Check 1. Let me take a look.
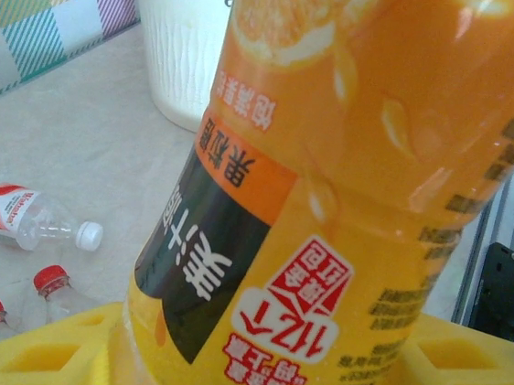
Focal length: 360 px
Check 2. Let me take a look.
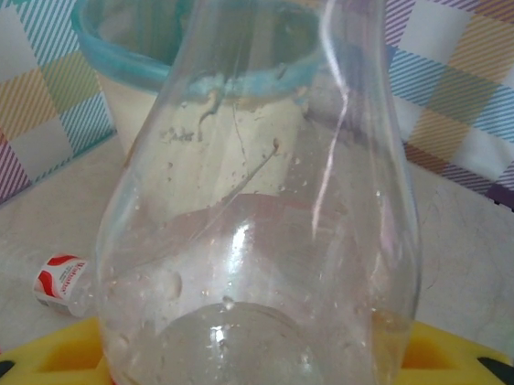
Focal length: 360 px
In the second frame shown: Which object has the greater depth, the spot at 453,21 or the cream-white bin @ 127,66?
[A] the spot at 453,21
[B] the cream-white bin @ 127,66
A
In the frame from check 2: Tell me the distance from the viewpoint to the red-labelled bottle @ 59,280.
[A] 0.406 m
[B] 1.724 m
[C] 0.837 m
A
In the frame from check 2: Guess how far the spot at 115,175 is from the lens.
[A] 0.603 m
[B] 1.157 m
A
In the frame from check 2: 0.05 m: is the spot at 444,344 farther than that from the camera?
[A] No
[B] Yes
B
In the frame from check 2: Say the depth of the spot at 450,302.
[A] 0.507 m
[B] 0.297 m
A
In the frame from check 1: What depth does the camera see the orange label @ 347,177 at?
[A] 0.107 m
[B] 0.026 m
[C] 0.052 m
C
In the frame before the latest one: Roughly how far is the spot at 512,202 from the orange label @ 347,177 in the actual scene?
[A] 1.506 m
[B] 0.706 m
B
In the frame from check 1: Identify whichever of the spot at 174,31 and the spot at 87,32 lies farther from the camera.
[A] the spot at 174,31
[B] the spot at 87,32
B
